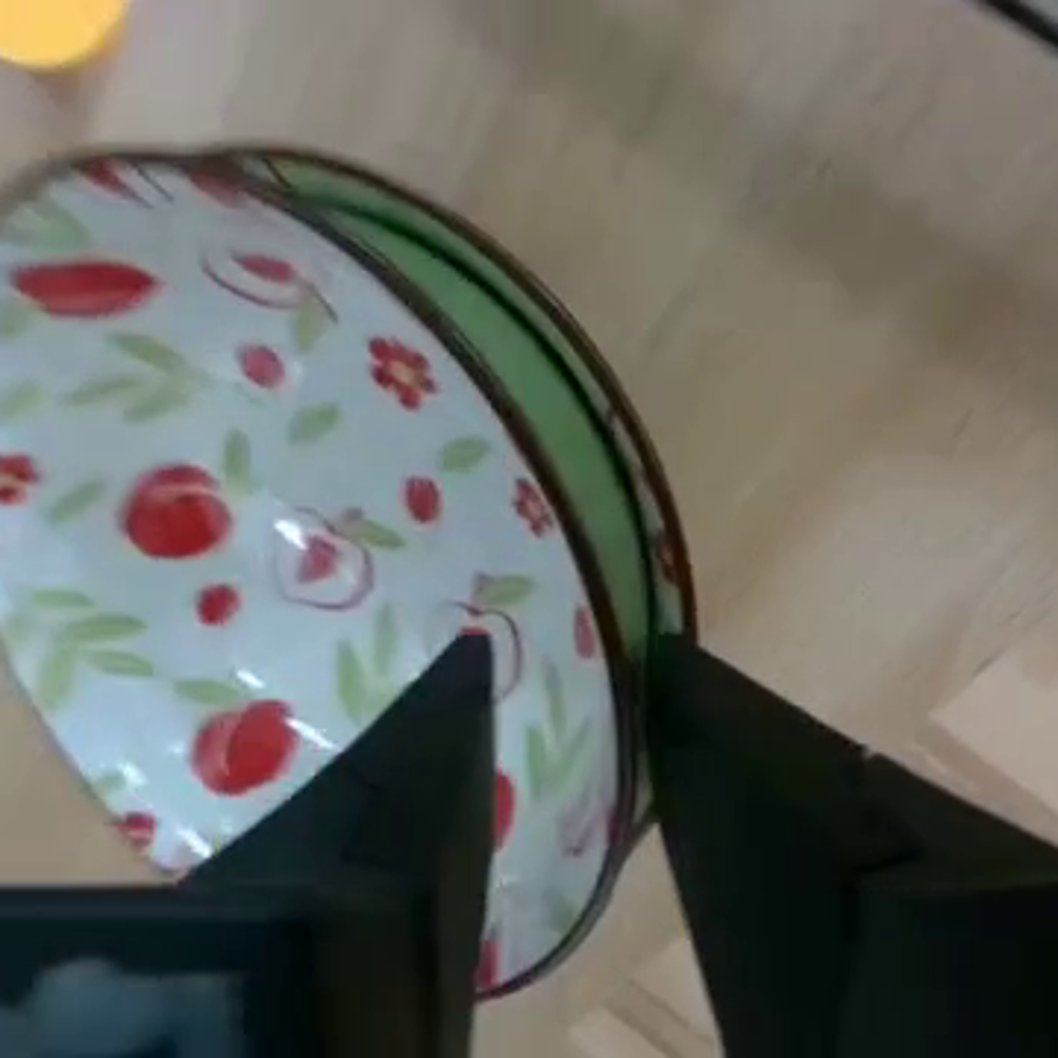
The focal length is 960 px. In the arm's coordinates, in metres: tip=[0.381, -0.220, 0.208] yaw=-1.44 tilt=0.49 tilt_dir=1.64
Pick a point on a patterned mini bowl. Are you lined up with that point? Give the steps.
Patterned mini bowl: at (257, 501)
Where the gripper would land: (741, 525)
Error right in the picture ≈ -0.070 m
Error up in the picture ≈ 0.005 m
Picture right, in the arm's axes = (cos(yaw), sin(yaw)) = (cos(-1.44), sin(-1.44)) = (0.130, -0.991)
Picture up, in the arm's axes = (-sin(yaw), cos(yaw)) = (0.991, 0.130)
Move = error right × picture right + error up × picture up = -0.070 × (0.130, -0.991) + 0.005 × (0.991, 0.130) = (-0.004, 0.070) m
Goal = tip + move = (0.381, -0.220) + (-0.004, 0.070) = (0.377, -0.150) m
Distance to move = √((-0.004)² + 0.070²) = 0.070 m
Lined up (within 0.02 m)? 0.070 ≥ 0.02, so no
